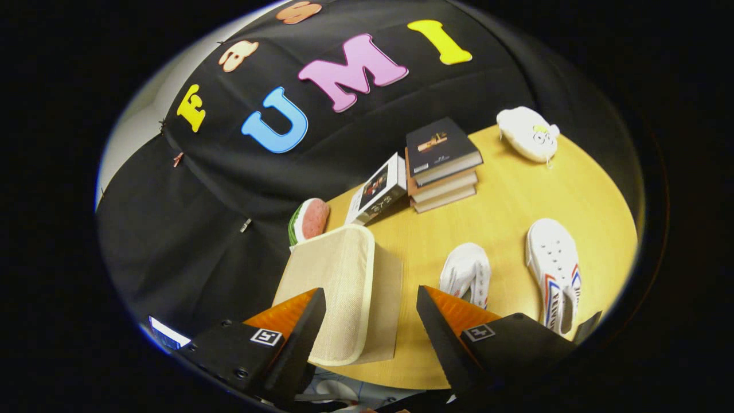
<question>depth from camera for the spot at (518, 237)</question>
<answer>Roughly 27.9 centimeters</answer>
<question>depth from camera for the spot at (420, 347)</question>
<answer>Roughly 25.3 centimeters</answer>
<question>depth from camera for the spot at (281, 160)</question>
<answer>Roughly 85.0 centimeters</answer>
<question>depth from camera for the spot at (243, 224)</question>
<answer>Roughly 107.0 centimeters</answer>
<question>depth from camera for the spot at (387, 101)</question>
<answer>Roughly 63.3 centimeters</answer>
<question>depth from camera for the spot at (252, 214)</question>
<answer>Roughly 109.2 centimeters</answer>
